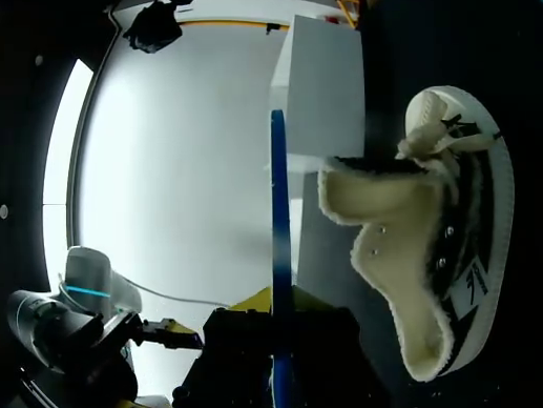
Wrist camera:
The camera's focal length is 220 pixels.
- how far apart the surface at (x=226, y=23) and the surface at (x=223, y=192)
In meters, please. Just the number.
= 1.19
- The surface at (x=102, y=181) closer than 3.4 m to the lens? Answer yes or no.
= Yes
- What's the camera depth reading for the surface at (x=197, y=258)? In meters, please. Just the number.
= 1.58
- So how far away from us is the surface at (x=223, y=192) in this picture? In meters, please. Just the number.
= 1.58
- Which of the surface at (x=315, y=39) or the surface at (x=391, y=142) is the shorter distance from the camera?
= surface at (x=391, y=142)
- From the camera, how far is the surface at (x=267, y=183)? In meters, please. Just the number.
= 1.62
